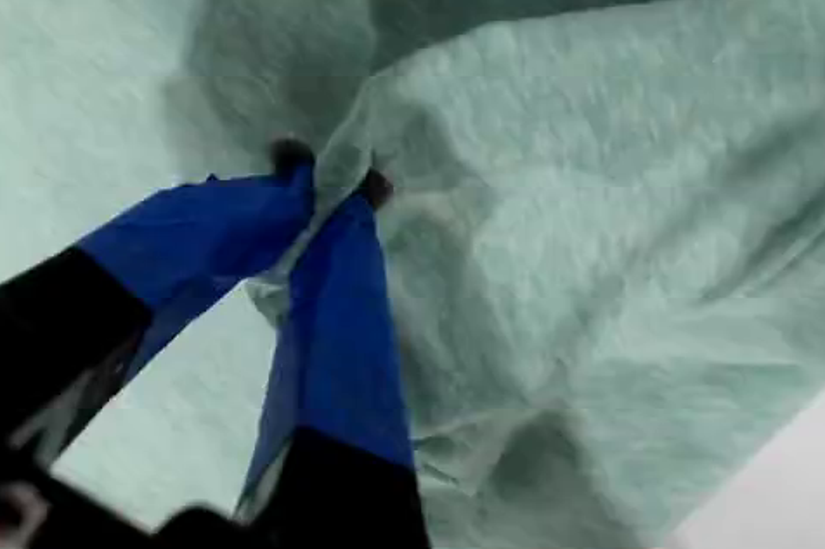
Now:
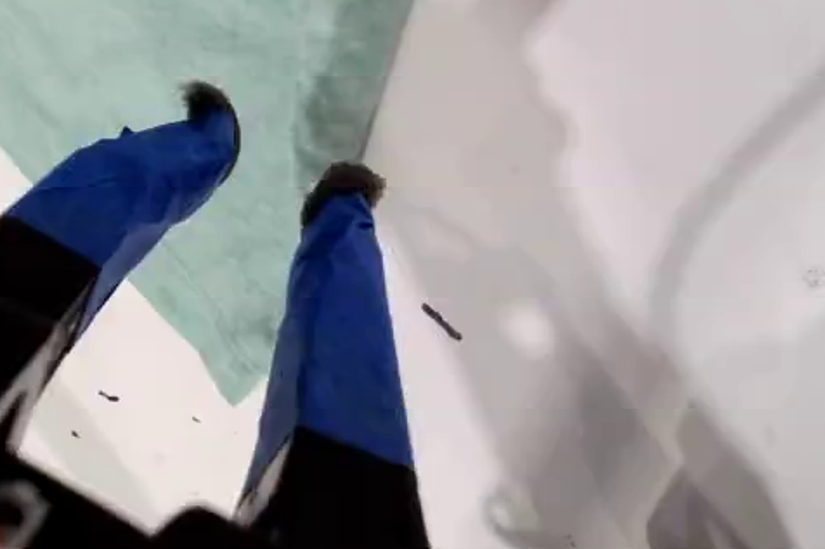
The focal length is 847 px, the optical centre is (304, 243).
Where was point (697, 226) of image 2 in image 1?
out of view
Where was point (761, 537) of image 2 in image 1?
out of view
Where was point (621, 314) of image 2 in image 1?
out of view
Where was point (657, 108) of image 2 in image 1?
out of view
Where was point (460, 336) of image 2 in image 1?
out of view
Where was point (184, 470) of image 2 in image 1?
out of view
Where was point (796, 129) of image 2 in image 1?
out of view
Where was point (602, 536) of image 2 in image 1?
out of view
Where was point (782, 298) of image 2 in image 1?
out of view
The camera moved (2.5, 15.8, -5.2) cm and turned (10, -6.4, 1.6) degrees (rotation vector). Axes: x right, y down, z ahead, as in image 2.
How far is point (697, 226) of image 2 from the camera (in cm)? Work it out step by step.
Match in image 1: out of view, so can't triangulate
Depth ~ 21.2 cm
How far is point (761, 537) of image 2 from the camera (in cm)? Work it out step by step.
Match in image 1: out of view, so can't triangulate
Depth ~ 22.4 cm
